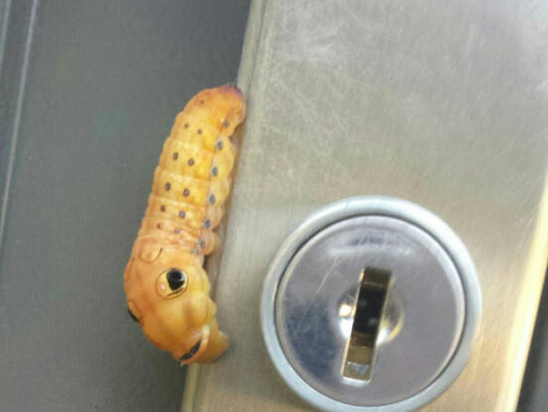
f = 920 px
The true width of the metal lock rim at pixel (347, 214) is 3 cm.
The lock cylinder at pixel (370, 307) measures 3 cm across.
